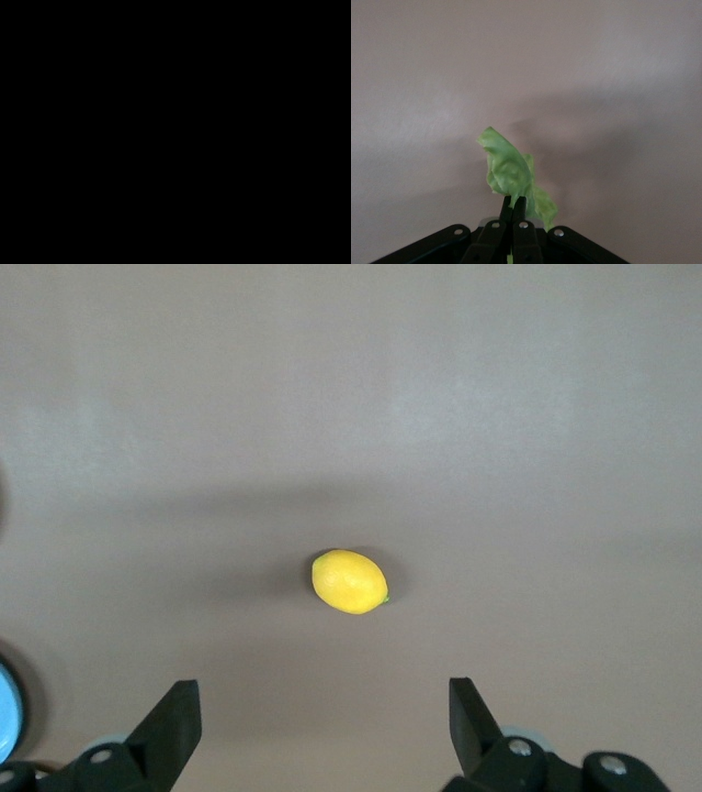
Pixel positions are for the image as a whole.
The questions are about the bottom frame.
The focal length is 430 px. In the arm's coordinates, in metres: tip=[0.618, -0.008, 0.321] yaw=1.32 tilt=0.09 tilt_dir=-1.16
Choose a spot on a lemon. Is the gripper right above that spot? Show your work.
Lemon: pixel (347, 581)
Where the gripper would land: (360, 535)
Error right in the picture: about -0.011 m
Error up in the picture: about -0.038 m
Picture right, in the arm's axes = (cos(yaw), sin(yaw)) = (cos(1.32), sin(1.32)) = (0.248, 0.969)
Picture up, in the arm's axes = (-sin(yaw), cos(yaw)) = (-0.969, 0.248)
Move = error right * picture right + error up * picture up = -0.011 * (0.248, 0.969) + (-0.038) * (-0.969, 0.248) = (0.034, -0.020) m
Goal = tip + move = (0.618, -0.008) + (0.034, -0.020) = (0.652, -0.028) m
Distance to move = sqrt(0.034^2 + (-0.020)^2) = 0.039 m
Lined up (within 0.02 m)? 0.039 >= 0.02, so no
